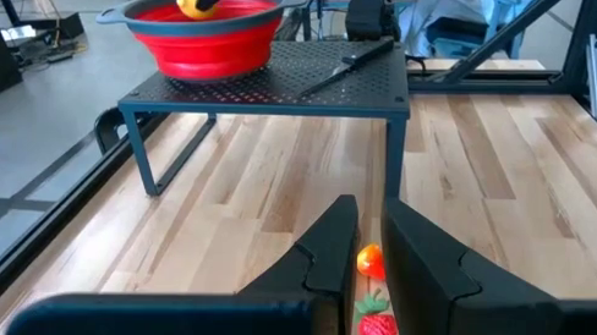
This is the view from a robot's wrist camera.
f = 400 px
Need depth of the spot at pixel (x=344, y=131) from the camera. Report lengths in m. 0.627 m
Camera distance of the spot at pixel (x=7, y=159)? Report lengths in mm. 2250 mm
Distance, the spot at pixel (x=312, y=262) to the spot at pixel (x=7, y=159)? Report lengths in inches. 105.5 in
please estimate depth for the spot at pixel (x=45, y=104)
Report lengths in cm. 281.2 cm
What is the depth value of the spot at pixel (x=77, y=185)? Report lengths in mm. 535 mm
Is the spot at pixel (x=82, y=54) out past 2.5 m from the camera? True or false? true
